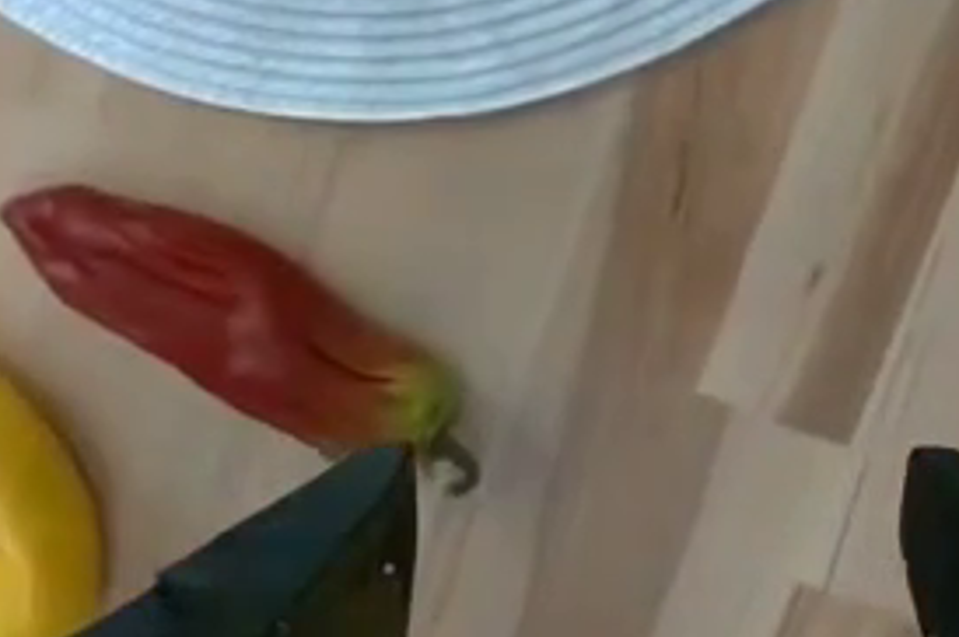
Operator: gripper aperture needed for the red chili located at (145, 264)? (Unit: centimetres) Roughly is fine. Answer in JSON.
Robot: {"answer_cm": 4}
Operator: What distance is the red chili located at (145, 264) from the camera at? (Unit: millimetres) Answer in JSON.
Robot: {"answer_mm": 288}
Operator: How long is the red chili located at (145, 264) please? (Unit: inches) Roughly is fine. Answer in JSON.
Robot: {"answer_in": 5}
